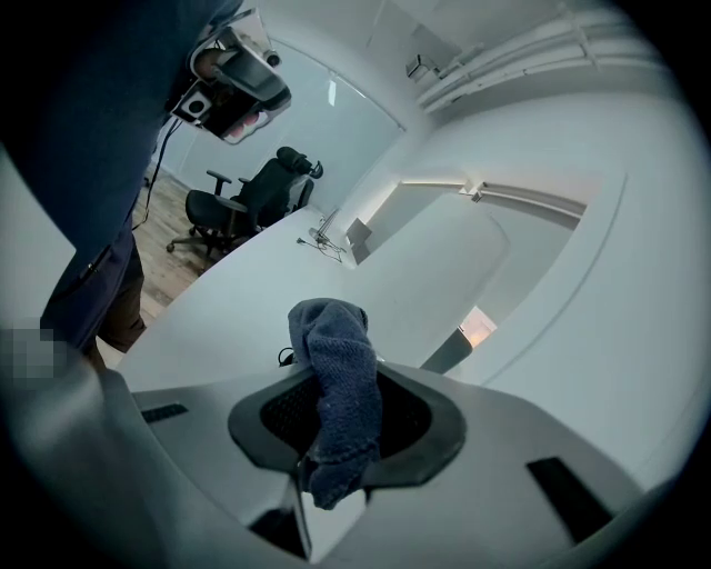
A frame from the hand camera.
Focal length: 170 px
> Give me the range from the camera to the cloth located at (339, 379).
7.7 cm.
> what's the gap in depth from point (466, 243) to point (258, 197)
97.1 cm.
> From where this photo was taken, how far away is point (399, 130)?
178.0 cm.
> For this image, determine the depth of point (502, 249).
13.0 cm.
